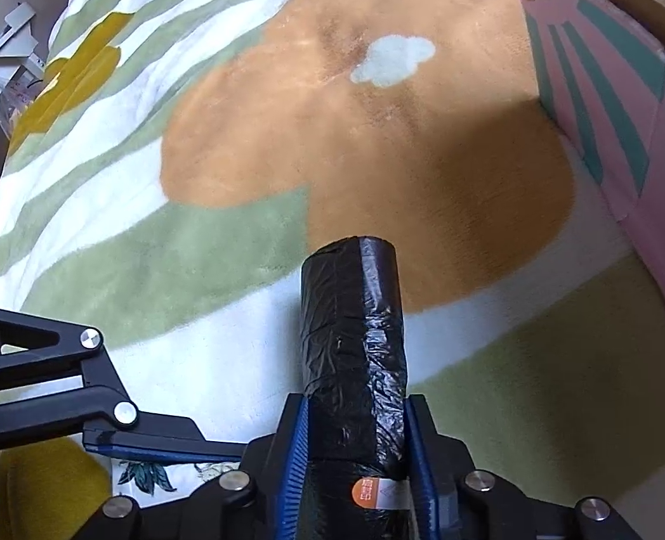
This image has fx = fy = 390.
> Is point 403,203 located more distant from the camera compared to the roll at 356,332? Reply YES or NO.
YES.
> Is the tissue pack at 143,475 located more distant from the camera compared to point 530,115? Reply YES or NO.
NO.
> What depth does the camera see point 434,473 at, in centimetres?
About 7.7 centimetres.
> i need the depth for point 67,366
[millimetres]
About 109 millimetres.
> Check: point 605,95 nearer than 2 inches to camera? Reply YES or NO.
NO.
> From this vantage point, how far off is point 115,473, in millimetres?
About 108 millimetres.
